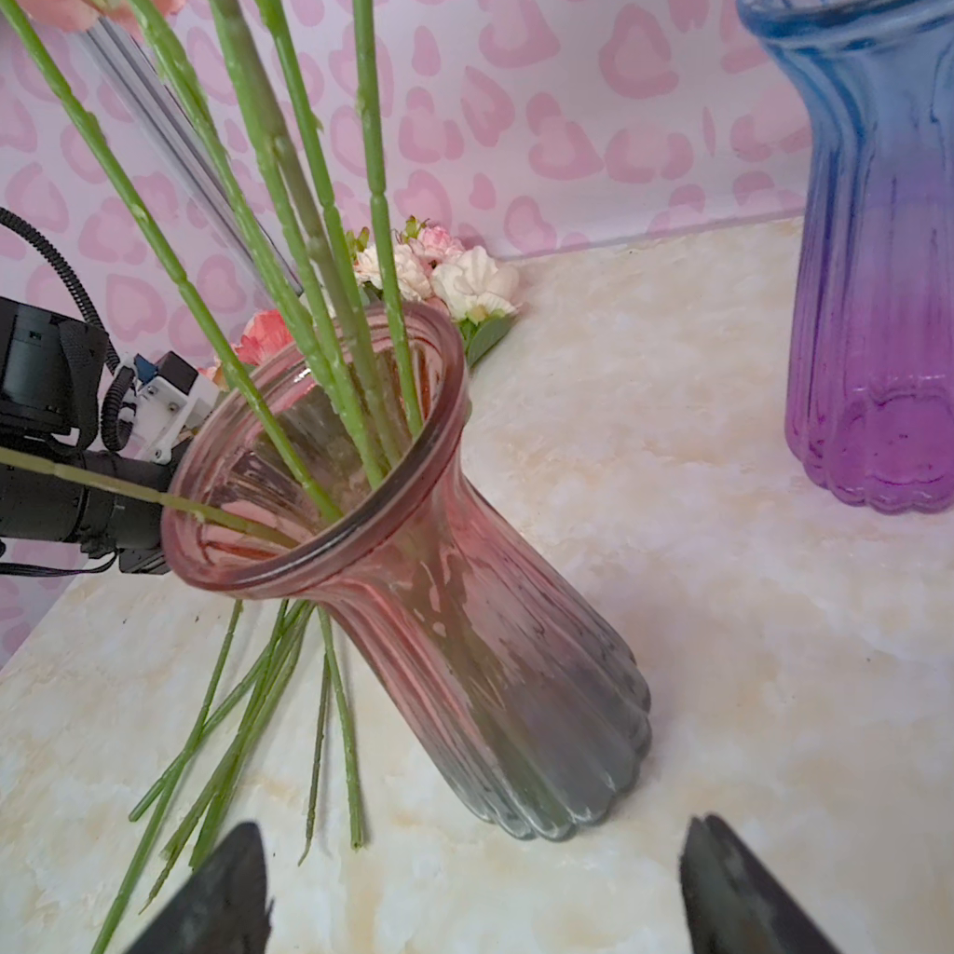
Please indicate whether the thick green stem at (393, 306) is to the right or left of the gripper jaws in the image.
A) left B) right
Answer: A)
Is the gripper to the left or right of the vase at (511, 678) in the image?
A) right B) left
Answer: B)
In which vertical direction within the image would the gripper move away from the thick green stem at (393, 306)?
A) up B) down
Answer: B)
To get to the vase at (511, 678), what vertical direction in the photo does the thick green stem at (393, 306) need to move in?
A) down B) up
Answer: A)
